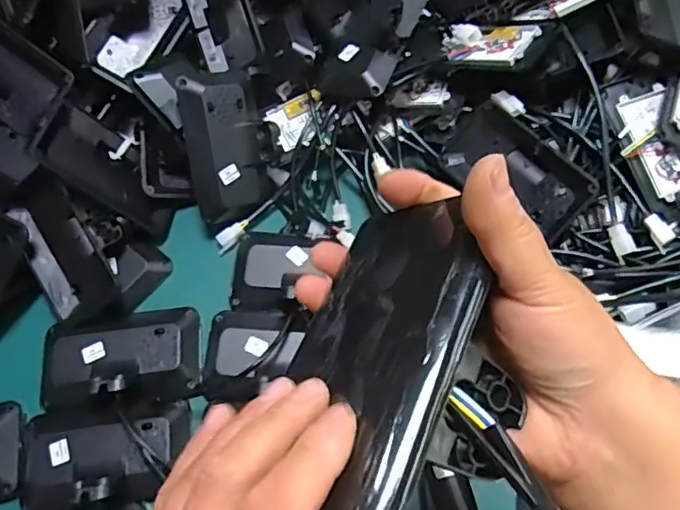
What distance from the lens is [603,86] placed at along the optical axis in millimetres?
632

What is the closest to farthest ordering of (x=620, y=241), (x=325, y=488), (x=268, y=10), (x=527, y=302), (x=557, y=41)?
(x=325, y=488) < (x=527, y=302) < (x=620, y=241) < (x=557, y=41) < (x=268, y=10)

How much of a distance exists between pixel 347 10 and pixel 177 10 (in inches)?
8.34

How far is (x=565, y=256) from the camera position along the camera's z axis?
596 millimetres

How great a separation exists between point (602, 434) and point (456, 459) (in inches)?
2.19

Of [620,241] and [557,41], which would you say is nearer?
[620,241]

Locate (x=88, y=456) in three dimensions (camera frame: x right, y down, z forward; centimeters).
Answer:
(-23.5, 18.9, 54.2)

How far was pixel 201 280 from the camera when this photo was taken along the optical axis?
645mm

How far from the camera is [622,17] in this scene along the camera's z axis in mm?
636

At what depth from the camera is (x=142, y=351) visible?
584 millimetres

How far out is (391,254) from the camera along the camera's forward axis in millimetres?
258

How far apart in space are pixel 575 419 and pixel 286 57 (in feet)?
1.818

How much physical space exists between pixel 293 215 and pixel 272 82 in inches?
6.44

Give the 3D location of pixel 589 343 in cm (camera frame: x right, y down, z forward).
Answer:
(9.2, 3.3, 21.4)

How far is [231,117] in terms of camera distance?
62.0 centimetres

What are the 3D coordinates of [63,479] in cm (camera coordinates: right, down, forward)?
(-25.5, 20.7, 53.4)

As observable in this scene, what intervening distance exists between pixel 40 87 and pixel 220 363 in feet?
1.260

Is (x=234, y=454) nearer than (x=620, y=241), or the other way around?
(x=234, y=454)

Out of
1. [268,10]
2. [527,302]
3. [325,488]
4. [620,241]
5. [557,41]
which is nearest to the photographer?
[325,488]

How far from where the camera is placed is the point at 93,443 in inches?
21.57

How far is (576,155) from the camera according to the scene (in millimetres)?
634

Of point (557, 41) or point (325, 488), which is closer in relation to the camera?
point (325, 488)

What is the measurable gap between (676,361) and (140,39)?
2.189ft
